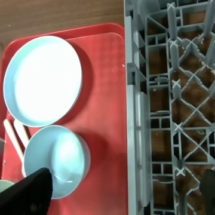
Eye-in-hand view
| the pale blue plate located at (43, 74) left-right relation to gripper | Left |
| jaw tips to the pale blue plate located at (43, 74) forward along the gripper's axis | 31.9 centimeters |
